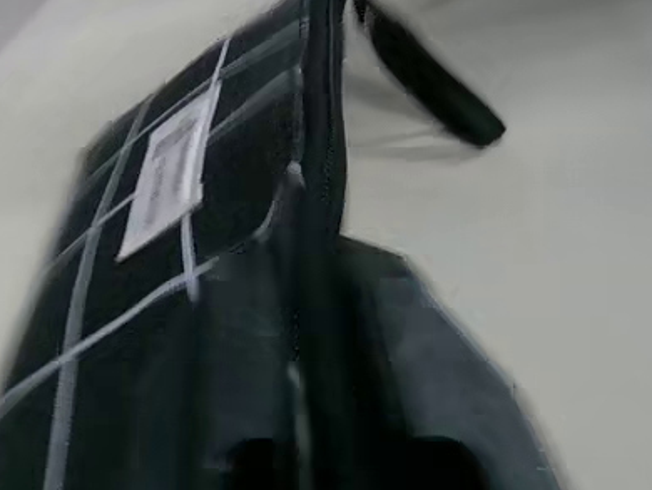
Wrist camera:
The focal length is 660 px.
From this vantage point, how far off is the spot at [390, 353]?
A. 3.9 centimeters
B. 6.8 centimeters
B. 6.8 centimeters
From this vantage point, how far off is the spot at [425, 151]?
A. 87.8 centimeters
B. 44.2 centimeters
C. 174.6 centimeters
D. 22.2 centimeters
D. 22.2 centimeters
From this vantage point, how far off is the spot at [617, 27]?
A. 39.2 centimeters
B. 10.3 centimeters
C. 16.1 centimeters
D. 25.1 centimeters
D. 25.1 centimeters
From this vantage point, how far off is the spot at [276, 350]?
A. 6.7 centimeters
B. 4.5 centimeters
A. 6.7 centimeters
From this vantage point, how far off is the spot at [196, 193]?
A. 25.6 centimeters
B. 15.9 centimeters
B. 15.9 centimeters
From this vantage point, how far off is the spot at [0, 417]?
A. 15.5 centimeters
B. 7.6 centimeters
A. 15.5 centimeters
